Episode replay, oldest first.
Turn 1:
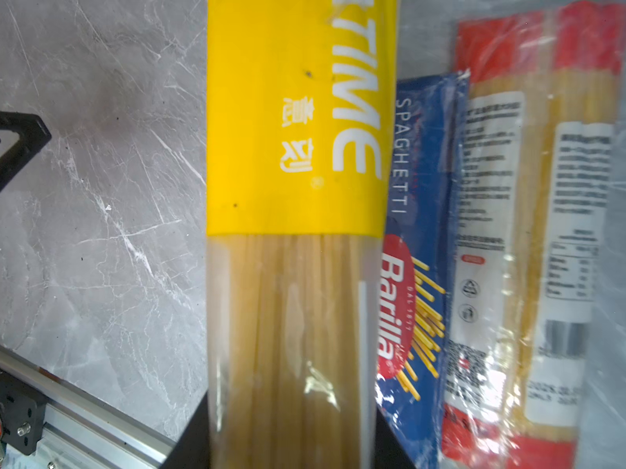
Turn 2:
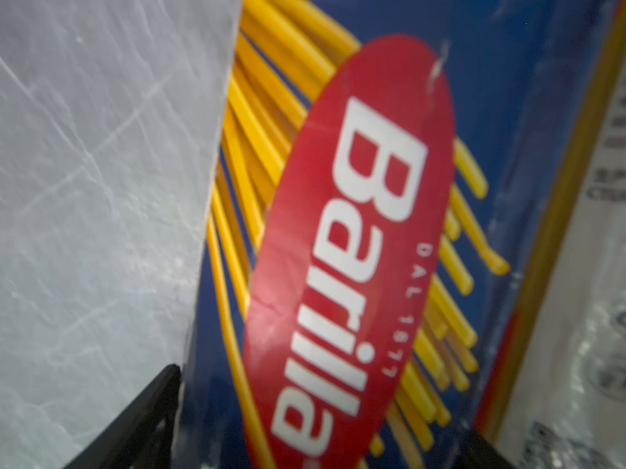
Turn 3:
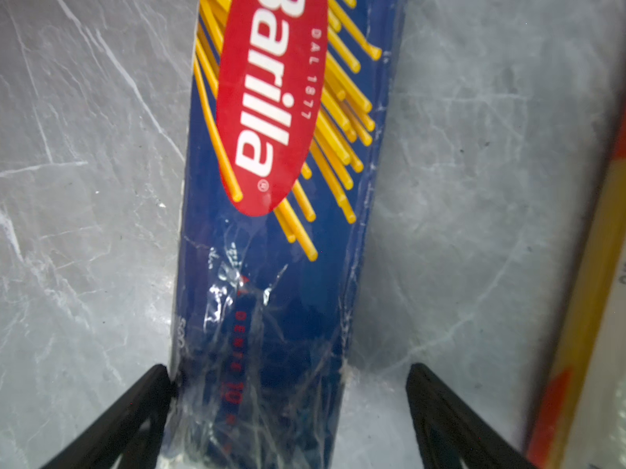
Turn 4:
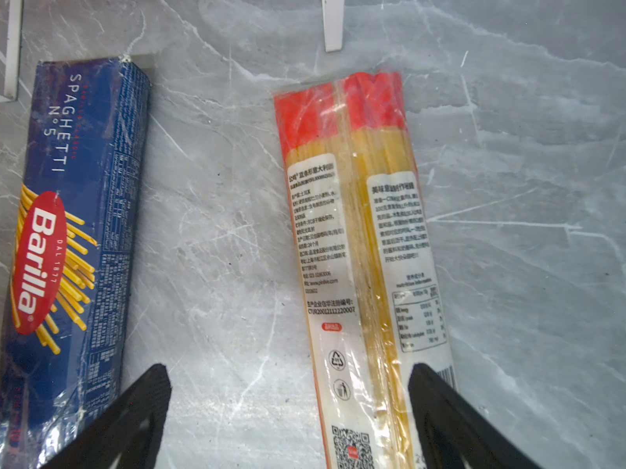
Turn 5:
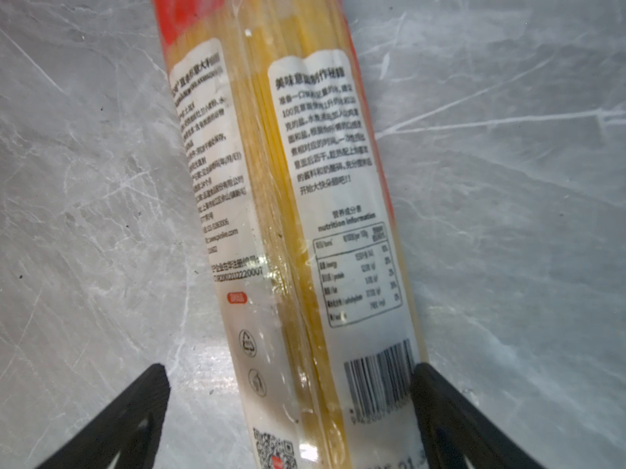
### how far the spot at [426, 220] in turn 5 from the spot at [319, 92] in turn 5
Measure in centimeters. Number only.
7.0

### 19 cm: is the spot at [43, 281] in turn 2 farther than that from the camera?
No.

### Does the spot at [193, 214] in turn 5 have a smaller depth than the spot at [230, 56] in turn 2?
No.

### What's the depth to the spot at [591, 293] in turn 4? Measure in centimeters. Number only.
17.7

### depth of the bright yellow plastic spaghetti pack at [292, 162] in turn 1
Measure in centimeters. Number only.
6.6

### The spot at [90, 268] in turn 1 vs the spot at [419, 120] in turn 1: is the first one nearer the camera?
No.

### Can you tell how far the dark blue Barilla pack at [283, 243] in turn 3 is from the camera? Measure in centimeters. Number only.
8.1

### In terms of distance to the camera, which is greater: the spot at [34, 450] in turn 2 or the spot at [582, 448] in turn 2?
spot at [34, 450] in turn 2

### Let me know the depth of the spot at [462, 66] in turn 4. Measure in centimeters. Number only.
19.2

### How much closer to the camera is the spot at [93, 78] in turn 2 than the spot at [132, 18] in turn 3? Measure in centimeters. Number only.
3.9

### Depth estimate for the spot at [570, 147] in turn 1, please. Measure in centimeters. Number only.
15.8

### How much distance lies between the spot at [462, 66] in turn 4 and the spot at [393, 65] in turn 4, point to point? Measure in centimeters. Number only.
4.7

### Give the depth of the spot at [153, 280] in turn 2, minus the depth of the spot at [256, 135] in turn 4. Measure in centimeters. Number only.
-10.2

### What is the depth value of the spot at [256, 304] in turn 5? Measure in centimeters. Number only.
10.1

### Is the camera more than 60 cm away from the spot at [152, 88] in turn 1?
No.

